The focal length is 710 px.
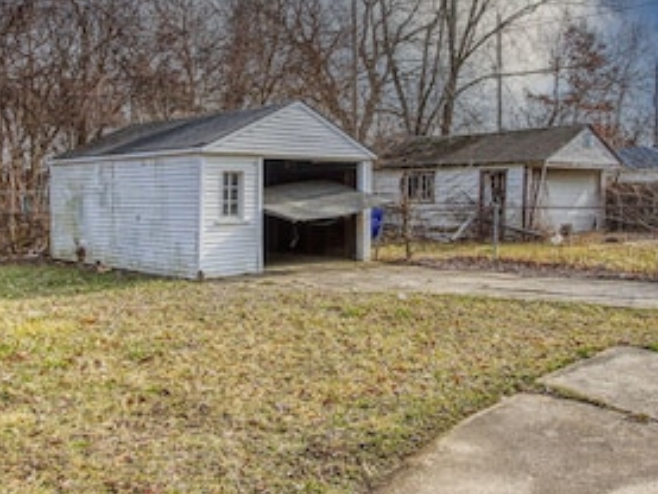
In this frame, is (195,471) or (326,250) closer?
(195,471)

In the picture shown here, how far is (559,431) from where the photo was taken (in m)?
4.41

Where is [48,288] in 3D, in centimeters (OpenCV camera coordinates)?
(-419, 60, 1068)

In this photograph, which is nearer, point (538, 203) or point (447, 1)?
point (538, 203)

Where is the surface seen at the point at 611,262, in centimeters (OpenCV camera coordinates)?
(531, 26, 1356)

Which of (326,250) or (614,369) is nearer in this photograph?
(614,369)

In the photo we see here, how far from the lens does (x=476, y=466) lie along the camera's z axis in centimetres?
388

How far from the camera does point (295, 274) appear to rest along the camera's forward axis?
40.2 ft

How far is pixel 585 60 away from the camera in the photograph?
28.6 metres

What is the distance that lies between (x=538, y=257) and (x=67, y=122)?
11318mm

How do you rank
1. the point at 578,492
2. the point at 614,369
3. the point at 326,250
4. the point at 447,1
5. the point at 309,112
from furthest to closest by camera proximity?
the point at 447,1
the point at 326,250
the point at 309,112
the point at 614,369
the point at 578,492

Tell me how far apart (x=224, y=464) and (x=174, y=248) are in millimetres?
8280

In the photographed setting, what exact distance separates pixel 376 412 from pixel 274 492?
1331mm

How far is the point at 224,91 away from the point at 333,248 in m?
7.98

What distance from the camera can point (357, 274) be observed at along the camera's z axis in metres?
12.4

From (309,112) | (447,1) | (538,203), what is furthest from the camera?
(447,1)

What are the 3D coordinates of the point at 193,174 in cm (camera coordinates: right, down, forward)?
(-218, -118, 1139)

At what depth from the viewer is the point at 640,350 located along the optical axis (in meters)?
6.43

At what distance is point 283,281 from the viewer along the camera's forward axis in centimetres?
1132

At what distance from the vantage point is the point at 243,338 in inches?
273

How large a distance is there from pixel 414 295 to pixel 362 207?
3860 millimetres

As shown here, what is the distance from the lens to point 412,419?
4573mm

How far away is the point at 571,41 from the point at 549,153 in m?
11.4
